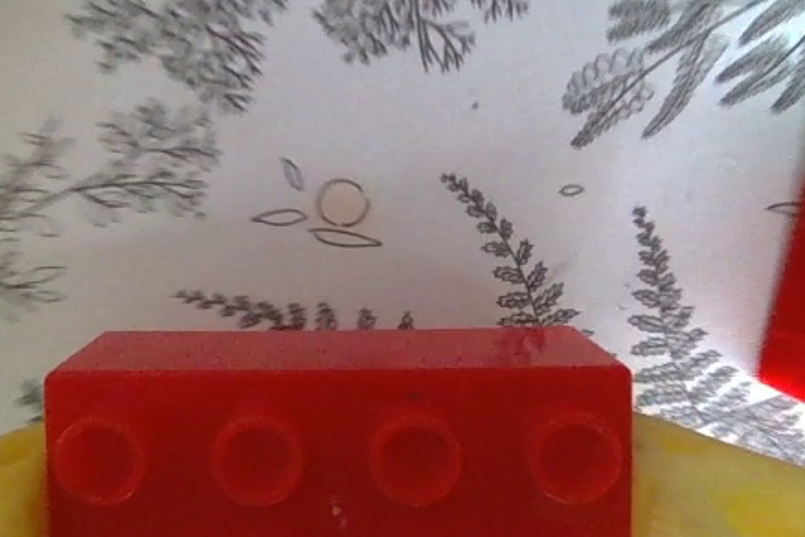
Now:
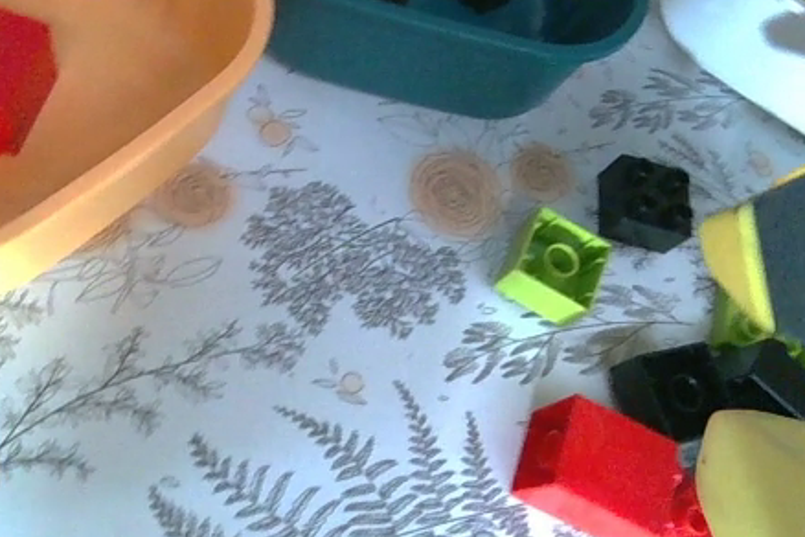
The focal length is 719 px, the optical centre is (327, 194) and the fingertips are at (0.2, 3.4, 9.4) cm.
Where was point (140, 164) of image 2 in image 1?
out of view
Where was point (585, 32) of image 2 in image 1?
out of view
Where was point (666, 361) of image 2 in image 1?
out of view
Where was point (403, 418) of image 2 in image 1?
[479, 257]
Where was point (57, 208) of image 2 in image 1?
out of view
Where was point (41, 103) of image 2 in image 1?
out of view
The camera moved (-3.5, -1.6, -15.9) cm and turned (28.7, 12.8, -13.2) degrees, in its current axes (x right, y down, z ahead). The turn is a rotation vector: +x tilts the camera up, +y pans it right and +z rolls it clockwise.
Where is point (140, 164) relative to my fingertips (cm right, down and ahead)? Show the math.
Same point in image 1: out of view, so can't triangulate
Depth ≈ 21.0 cm
Right of the camera = (x − centre x) × depth / focal length = (140 − 327) × 21.0 / 719 = -5.5 cm
Down from the camera = (y − centre y) × depth / focal length = (164 − 194) × 21.0 / 719 = -0.9 cm
From the fingertips = (right, down, depth) − fingertips = (-5.5, -0.9, 21.0) − (0.2, 3.4, 9.4) = (-5.7, -4.3, 11.6) cm
Between the fingers? no
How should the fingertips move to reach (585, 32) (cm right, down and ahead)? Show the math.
Same point in image 1: out of view, so can't triangulate
Depth ≈ 30.0 cm
Right of the camera = (x − centre x) × depth / focal length = (585 − 327) × 30.0 / 719 = 10.8 cm
Down from the camera = (y − centre y) × depth / focal length = (32 − 194) × 30.0 / 719 = -6.8 cm
From the fingertips = (right, down, depth) − fingertips = (10.8, -6.8, 30.0) − (0.2, 3.4, 9.4) = (10.6, -10.2, 20.6) cm
Between the fingers? no
